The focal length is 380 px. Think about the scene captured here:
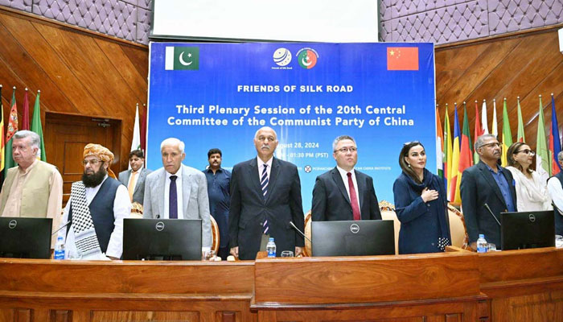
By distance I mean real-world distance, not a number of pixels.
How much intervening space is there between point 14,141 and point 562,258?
3.10 m

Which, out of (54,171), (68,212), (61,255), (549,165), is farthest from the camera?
(549,165)

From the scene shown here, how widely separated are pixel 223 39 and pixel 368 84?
2.25 metres

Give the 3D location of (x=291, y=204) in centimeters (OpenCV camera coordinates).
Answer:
(6, 28, 242)

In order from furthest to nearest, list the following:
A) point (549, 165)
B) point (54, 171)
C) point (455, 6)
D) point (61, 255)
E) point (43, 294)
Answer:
point (455, 6)
point (549, 165)
point (54, 171)
point (61, 255)
point (43, 294)

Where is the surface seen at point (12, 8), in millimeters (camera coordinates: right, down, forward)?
(-3123, -1769, 4457)

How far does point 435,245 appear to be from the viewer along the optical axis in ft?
7.00

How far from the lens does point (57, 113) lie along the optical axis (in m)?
4.77

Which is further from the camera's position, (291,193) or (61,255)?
(291,193)

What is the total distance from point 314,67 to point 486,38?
100.0 inches

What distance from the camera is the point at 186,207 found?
94.0 inches

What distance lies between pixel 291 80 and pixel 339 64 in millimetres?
631

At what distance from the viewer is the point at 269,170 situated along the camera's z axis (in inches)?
96.3

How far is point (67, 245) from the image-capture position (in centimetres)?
208

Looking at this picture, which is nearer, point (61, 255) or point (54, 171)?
point (61, 255)

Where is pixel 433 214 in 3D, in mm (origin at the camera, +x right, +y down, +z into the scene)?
(854, 301, 2162)

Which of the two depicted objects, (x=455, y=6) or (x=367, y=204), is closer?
(x=367, y=204)

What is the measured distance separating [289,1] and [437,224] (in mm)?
4556

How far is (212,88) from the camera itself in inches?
185

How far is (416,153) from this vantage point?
2229mm

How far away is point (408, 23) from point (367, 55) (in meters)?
1.57

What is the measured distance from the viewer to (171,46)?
470 cm

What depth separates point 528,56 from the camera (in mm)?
5094
